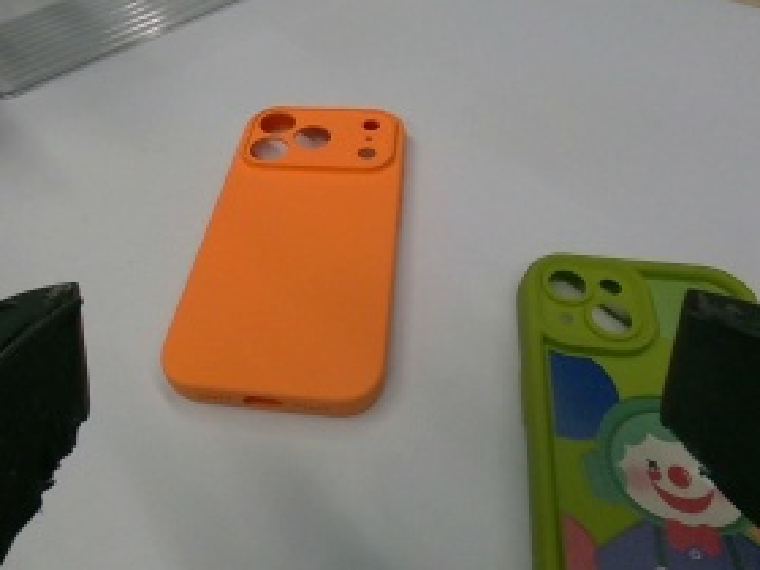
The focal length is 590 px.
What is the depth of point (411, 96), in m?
0.30
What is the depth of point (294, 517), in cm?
16.9
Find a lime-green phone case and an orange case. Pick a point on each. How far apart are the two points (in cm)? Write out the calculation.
Lime-green phone case: pixel (636, 522), depth: about 15.0 cm
Orange case: pixel (278, 335), depth: about 19.7 cm
Difference across the image: about 10.4 cm
Depth difference = 19.7 - 15.0 = 4.7 cm
Distance = sqrt(difference across the image^2 + depth difference^2) = sqrt(10.4^2 + 4.7^2) = 11.4 cm
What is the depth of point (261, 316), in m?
0.20
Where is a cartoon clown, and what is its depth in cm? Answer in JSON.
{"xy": [693, 546], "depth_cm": 14.5}
